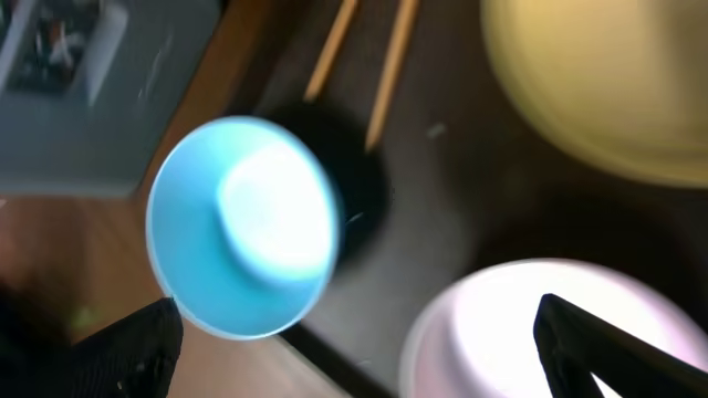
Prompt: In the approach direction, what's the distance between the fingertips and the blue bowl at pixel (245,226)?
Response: 14.2 cm

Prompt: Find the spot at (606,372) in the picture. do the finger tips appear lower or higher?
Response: higher

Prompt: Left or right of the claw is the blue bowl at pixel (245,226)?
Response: left

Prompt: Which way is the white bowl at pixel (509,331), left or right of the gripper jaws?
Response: right

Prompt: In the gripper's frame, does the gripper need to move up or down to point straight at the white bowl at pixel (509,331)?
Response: down

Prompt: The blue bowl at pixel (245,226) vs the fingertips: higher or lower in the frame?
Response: higher

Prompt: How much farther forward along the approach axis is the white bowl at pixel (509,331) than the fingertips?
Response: 7.3 cm

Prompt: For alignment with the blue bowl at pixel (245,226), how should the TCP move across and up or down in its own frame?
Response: left: 7.3 cm and down: 4.8 cm

